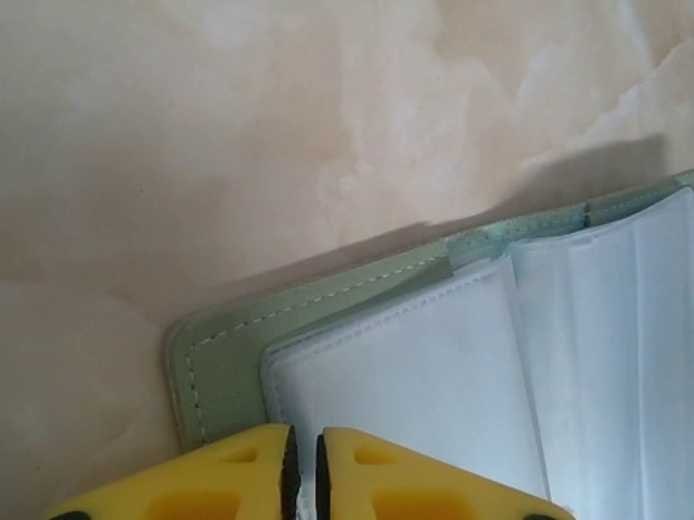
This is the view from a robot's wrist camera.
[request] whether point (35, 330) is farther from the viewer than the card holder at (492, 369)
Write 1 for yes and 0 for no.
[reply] 0
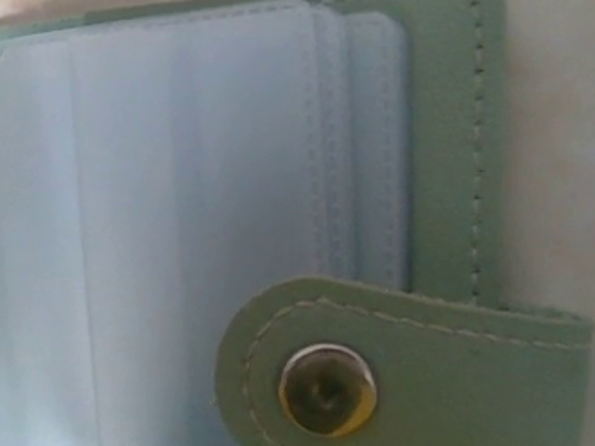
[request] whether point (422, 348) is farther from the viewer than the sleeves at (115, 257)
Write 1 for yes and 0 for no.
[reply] 0
